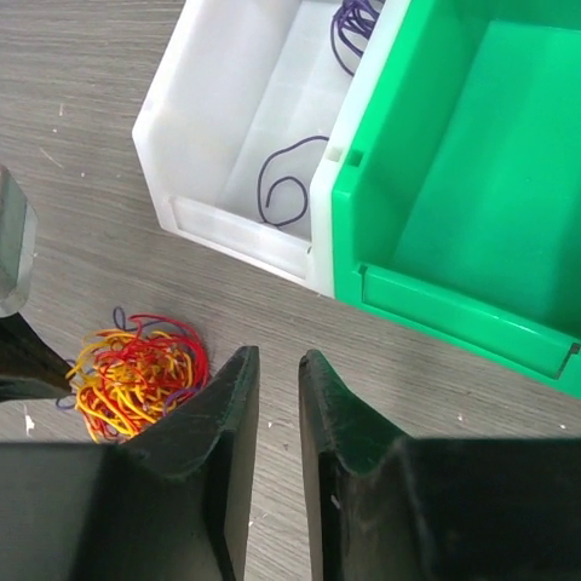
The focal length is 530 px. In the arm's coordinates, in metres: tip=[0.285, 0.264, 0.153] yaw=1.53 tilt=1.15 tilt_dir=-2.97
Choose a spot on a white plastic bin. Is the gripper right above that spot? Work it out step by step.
White plastic bin: at (252, 91)
Going straight down, the gripper lands at: (397, 386)
Error right in the picture ~ -0.075 m
Error up in the picture ~ 0.180 m
Picture right, in the arm's axes = (cos(yaw), sin(yaw)) = (cos(1.53), sin(1.53)) = (0.041, 0.999)
Picture up, in the arm's axes = (-sin(yaw), cos(yaw)) = (-0.999, 0.041)
Move = error right * picture right + error up * picture up = -0.075 * (0.041, 0.999) + 0.180 * (-0.999, 0.041) = (-0.183, -0.068) m
Goal = tip + move = (0.285, 0.264) + (-0.183, -0.068) = (0.102, 0.196) m
Distance to move = sqrt((-0.183)**2 + (-0.068)**2) = 0.195 m
Lined up (within 0.02 m)? 0.195 >= 0.02, so no
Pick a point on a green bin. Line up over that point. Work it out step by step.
Green bin: at (547, 120)
Going straight down, the gripper lands at: (397, 386)
Error right in the picture ~ 0.084 m
Error up in the picture ~ 0.127 m
Picture right, in the arm's axes = (cos(yaw), sin(yaw)) = (cos(1.53), sin(1.53)) = (0.041, 0.999)
Picture up, in the arm's axes = (-sin(yaw), cos(yaw)) = (-0.999, 0.041)
Move = error right * picture right + error up * picture up = 0.084 * (0.041, 0.999) + 0.127 * (-0.999, 0.041) = (-0.123, 0.089) m
Goal = tip + move = (0.285, 0.264) + (-0.123, 0.089) = (0.162, 0.353) m
Distance to move = sqrt((-0.123)**2 + 0.089**2) = 0.152 m
Lined up to begin with (within 0.02 m)? 0.152 >= 0.02, so no
